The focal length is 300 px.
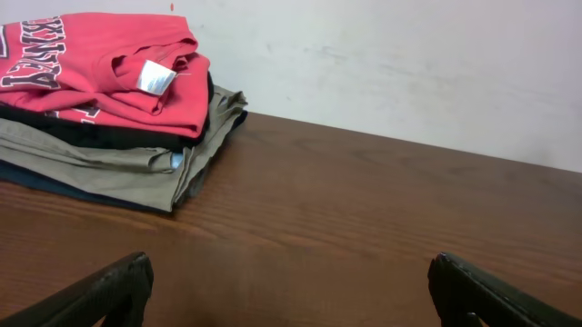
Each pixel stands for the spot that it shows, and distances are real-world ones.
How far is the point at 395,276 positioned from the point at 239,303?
164mm

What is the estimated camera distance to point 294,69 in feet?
1.932

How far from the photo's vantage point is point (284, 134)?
22.25 inches

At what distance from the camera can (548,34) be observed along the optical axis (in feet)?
1.856

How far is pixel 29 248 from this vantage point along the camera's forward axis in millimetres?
267

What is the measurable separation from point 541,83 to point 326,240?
1.996 ft

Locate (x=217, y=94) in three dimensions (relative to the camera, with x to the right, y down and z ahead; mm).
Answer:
(-120, -112, 472)

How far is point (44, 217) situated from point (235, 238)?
0.639ft

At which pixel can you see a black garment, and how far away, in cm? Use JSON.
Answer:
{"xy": [100, 134], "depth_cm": 33.7}

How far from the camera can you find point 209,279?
27.2 cm

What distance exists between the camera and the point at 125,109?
1.115ft

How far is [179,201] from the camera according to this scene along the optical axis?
0.344 meters

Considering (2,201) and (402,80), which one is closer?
(2,201)

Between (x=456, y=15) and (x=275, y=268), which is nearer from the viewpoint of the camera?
(x=275, y=268)

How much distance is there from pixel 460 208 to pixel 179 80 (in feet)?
1.449

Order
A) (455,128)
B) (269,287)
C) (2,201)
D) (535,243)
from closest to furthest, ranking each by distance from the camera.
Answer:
(269,287), (2,201), (535,243), (455,128)

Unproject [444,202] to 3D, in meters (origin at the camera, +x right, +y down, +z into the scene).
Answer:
(0.236, 0.059, 0.459)

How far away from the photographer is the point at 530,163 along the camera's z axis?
706 mm
